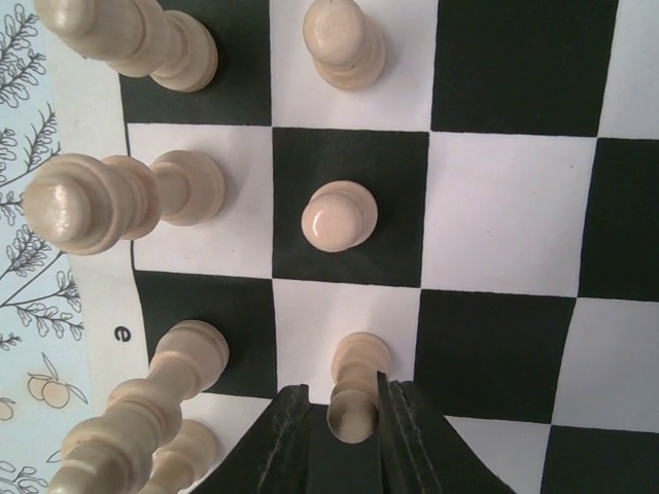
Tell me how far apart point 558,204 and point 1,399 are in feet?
0.556

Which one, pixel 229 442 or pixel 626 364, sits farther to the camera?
pixel 229 442

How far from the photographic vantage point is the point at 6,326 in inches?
5.18

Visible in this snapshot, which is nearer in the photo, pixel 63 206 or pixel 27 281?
pixel 63 206

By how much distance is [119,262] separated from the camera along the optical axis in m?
0.119

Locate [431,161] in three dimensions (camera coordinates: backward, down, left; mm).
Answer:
(-102, -20, -24)

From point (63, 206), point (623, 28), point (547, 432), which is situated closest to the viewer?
point (63, 206)

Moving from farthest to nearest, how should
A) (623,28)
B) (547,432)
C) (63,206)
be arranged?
(547,432), (623,28), (63,206)

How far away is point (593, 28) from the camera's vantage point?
0.091 metres

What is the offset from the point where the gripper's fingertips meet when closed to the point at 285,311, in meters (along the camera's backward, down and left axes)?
(-0.021, -0.018, 0.016)

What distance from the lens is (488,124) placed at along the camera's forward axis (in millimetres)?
98

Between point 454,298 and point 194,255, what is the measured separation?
0.067 m

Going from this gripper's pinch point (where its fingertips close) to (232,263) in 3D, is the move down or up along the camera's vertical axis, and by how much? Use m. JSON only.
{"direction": "up", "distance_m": 0.030}

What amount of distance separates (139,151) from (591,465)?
14.4 centimetres

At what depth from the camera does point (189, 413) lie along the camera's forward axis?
0.129 metres

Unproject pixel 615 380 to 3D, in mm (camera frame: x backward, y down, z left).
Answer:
(-109, 34, -73)

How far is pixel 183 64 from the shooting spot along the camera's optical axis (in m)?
0.093

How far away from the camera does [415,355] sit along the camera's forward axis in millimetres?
114

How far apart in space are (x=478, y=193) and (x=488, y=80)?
0.025 meters

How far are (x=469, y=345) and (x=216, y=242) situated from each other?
0.070 m

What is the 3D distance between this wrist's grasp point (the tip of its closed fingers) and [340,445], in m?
0.037

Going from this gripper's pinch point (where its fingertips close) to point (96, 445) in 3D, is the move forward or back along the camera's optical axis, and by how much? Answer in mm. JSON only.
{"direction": "back", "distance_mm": 18}

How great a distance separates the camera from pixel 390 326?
0.113 m

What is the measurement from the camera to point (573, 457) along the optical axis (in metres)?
0.116

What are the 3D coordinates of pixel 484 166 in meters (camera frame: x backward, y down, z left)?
(-0.101, -0.019, -0.036)

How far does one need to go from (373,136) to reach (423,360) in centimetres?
5.8

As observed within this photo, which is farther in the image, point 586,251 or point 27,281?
point 27,281
